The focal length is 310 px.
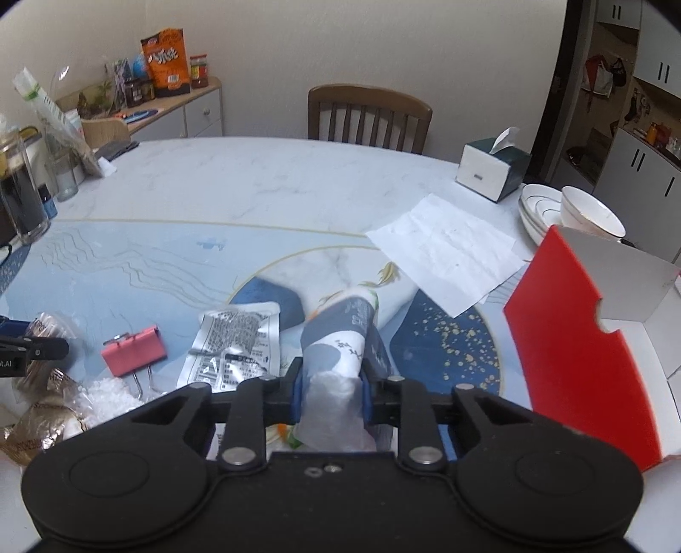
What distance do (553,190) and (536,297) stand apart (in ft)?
1.026

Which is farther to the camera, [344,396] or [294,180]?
[294,180]

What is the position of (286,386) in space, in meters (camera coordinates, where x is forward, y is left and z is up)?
(0.102, 0.016, -0.032)

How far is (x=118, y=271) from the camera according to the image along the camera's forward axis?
0.290 metres

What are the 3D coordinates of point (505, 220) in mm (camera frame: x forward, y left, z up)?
(422, -259, 105)

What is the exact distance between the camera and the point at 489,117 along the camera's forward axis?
1000 mm

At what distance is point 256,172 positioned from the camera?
45.8 cm

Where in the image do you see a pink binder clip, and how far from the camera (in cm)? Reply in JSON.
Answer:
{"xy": [134, 351], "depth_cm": 20.8}

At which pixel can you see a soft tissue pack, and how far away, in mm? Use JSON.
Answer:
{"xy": [341, 340], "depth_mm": 127}

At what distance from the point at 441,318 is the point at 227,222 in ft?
0.866

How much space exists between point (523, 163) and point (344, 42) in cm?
82.7

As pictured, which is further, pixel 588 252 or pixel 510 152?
pixel 510 152

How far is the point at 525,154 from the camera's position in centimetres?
46.3

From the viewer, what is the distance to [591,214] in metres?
0.343

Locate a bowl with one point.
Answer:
(588, 213)

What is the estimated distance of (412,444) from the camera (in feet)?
0.200

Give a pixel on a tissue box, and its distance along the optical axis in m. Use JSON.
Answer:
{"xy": [490, 170], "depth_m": 0.437}

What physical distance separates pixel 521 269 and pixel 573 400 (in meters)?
0.212

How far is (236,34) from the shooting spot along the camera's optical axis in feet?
2.782

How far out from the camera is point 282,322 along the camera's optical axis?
265mm

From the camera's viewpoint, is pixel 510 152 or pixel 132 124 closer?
pixel 510 152
